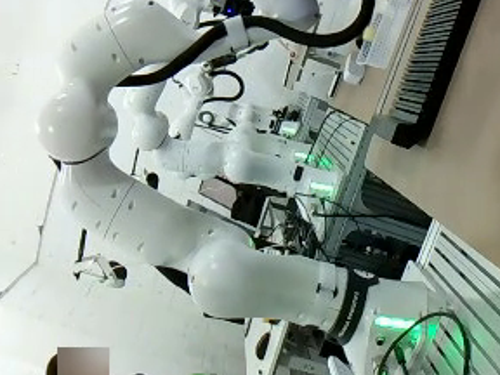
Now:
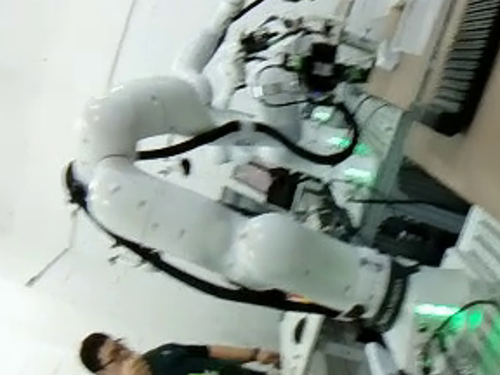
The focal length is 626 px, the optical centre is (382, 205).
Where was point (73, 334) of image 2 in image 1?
[40, 349]
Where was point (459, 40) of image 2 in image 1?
[418, 52]
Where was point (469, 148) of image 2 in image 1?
[427, 159]
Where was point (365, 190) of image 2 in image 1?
[328, 204]
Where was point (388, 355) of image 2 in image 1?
[347, 368]
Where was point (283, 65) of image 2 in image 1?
moved
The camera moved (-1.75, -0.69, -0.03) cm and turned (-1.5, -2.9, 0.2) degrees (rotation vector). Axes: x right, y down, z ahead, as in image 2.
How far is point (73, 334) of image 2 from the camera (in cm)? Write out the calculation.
Match in image 1: (40, 349)
Lens distortion: too large to triangulate
Depth ≈ 392.2 cm
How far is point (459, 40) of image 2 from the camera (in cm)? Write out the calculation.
Match in image 1: (418, 52)
Lens distortion: small
Without the rotation = (418, 52) rotated by (1.5, 2.9, -0.2) degrees = (450, 34)
Disparity in x = 450 − 459 = -9 px, too small to triangulate
Depth ≈ 96.2 cm
